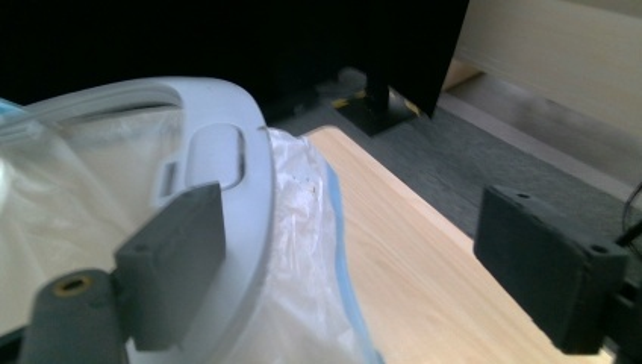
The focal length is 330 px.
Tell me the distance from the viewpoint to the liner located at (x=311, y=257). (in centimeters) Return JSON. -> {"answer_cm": 16.9}
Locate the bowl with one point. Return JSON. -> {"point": null}
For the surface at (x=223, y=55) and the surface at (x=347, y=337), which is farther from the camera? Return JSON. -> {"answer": "surface at (x=223, y=55)"}
